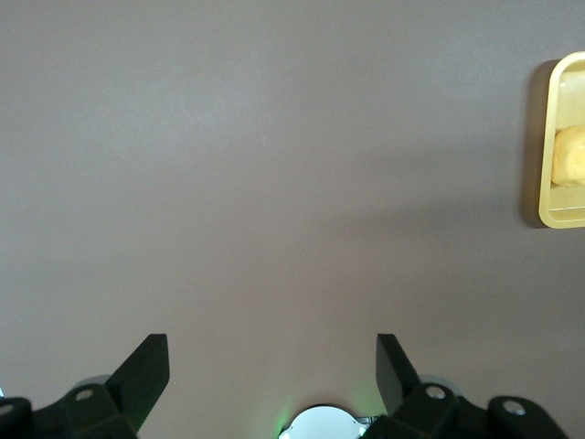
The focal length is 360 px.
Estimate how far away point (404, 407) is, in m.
0.10
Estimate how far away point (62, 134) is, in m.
0.59
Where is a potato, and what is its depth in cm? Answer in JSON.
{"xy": [571, 155], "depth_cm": 52.0}
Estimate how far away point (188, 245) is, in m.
0.63
